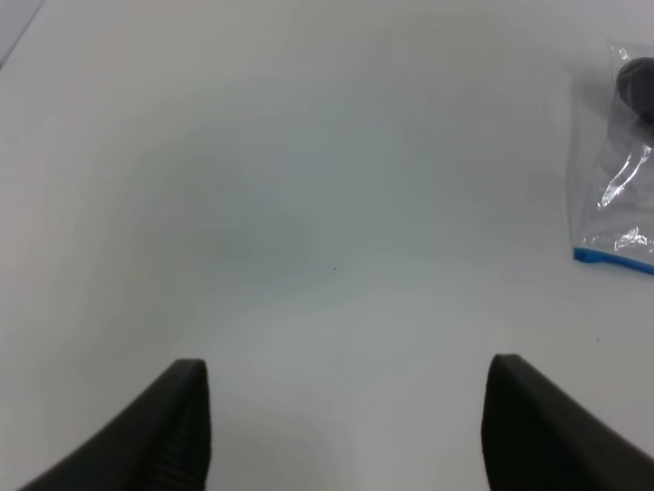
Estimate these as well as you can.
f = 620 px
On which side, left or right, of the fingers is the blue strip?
Right
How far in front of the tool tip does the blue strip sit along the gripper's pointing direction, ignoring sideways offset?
297 mm
